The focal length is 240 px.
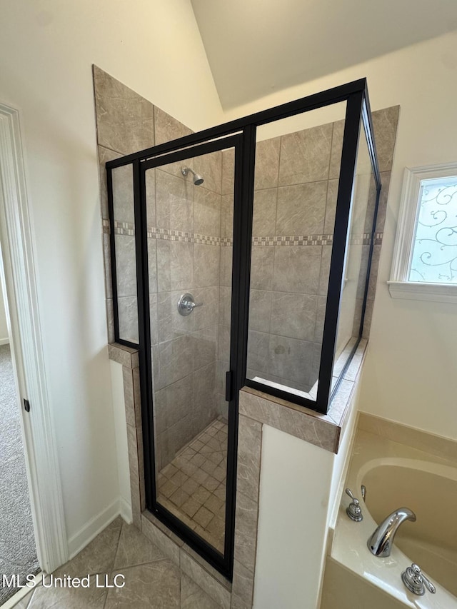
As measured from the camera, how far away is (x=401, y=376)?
1.53 metres

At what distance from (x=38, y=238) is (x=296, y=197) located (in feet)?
4.60

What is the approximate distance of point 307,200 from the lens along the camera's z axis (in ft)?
4.99

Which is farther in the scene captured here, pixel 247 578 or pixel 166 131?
pixel 166 131

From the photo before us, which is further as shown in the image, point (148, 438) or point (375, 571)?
point (148, 438)

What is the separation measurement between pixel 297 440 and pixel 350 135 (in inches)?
35.2

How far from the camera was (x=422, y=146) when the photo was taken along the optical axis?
52.3 inches

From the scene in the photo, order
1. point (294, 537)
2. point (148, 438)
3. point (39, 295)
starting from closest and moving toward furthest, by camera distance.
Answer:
point (294, 537), point (39, 295), point (148, 438)

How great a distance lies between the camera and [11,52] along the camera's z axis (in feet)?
2.79

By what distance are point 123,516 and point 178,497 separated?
1.17 feet

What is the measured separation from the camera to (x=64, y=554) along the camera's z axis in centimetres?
121

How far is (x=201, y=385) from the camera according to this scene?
173cm

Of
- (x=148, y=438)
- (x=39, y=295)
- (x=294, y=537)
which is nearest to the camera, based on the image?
(x=294, y=537)

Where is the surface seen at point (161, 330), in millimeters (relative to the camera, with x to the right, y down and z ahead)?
(-397, 153, 1456)

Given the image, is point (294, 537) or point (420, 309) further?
point (420, 309)

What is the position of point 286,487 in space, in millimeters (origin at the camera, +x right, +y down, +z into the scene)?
(194, 610, 816)

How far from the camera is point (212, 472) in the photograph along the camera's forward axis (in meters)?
1.50

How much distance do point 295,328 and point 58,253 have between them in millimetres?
1312

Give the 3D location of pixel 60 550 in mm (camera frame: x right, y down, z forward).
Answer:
(-820, 1197, 1193)

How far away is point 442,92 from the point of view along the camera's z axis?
1.25 metres

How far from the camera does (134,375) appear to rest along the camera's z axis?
4.00ft

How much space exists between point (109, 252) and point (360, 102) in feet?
3.74

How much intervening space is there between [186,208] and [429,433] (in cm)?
203
